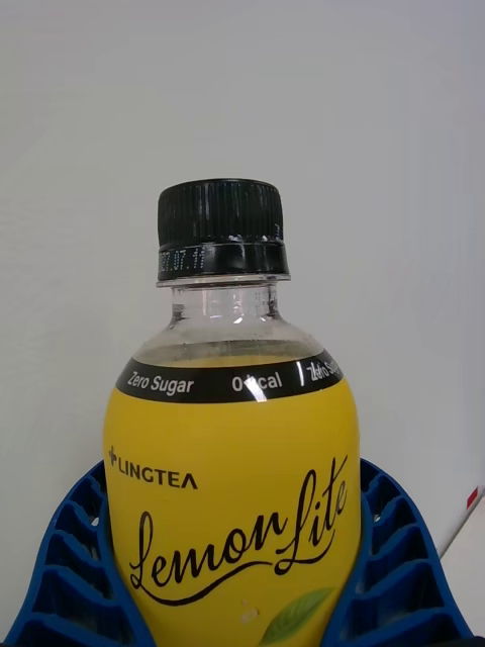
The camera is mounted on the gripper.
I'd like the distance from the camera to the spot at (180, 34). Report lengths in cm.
around 25.8 centimeters
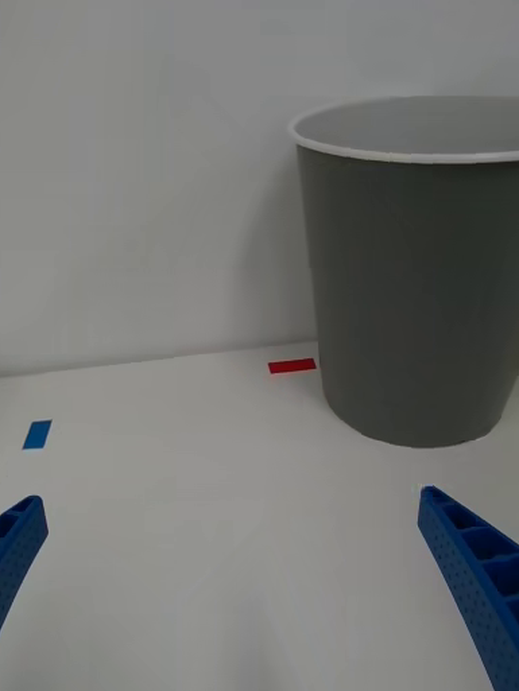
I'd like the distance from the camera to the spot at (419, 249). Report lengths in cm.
around 32.2 centimeters
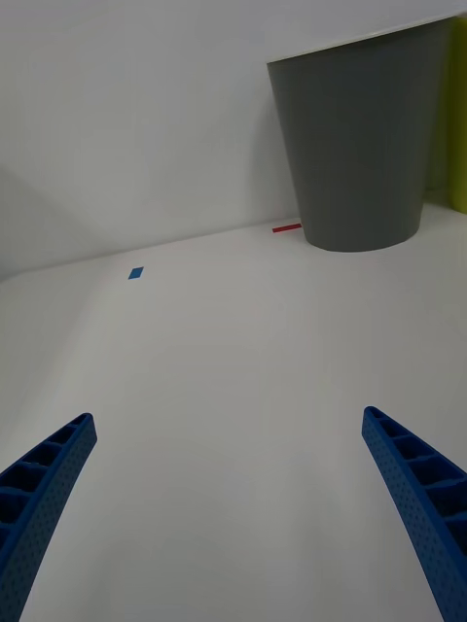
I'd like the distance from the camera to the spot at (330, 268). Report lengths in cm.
around 47.2 centimeters
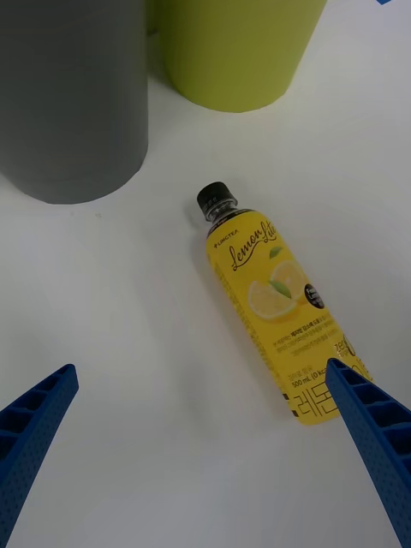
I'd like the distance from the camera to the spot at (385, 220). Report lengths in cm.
around 33.8 centimeters
